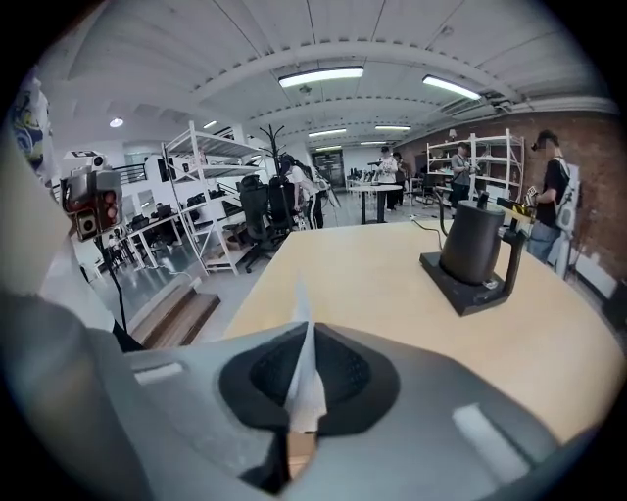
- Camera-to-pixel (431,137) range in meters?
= 3.61
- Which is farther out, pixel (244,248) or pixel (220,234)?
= pixel (244,248)
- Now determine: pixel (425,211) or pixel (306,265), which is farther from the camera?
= pixel (425,211)
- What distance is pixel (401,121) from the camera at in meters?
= 3.59
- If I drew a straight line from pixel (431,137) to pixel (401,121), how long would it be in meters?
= 1.25
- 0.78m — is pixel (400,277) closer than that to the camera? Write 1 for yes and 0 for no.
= 1
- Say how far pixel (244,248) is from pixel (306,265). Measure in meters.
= 2.04
